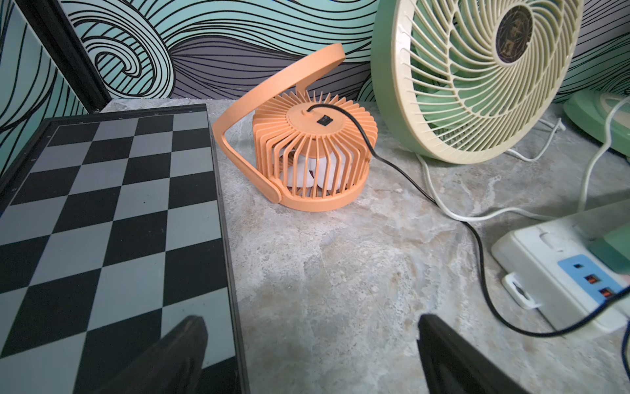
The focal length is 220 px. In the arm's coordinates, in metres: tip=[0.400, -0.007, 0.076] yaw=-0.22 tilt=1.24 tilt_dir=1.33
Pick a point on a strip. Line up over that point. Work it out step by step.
Strip: pixel (545, 273)
Going straight down, the gripper lands at: (307, 360)
Offset right in the image ≈ 0.179 m
Offset up in the image ≈ 0.048 m
Image right, in the arm's axes = (cos(yaw), sin(yaw)) = (cos(-0.22), sin(-0.22)) = (0.976, -0.218)
Image up, in the arm's axes = (-sin(yaw), cos(yaw)) = (0.218, 0.976)
Move = offset right × image right + offset up × image up = 0.179 × (0.976, -0.218) + 0.048 × (0.218, 0.976) = (0.185, 0.008) m
Target = tip + move = (0.400, -0.007) + (0.185, 0.008) = (0.585, 0.001) m
Length of the move = √(0.185² + 0.008²) = 0.185 m
Lined up before moving (within 0.02 m)? 0.185 ≥ 0.02, so no
